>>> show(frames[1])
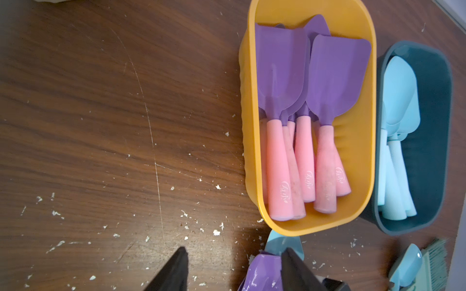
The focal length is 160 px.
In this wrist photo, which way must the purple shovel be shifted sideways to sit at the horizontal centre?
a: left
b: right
a: left
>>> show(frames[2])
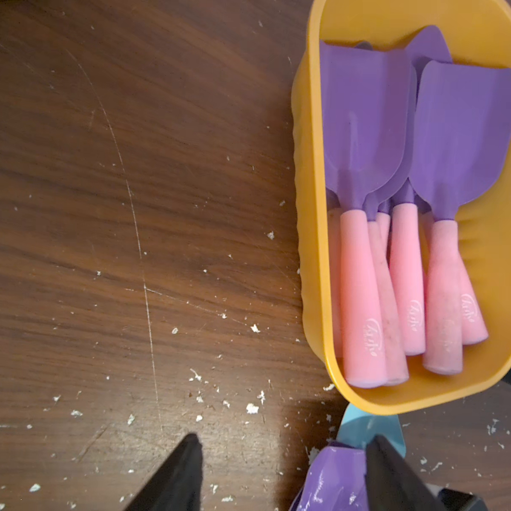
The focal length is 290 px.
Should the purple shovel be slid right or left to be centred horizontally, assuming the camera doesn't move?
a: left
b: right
a: left
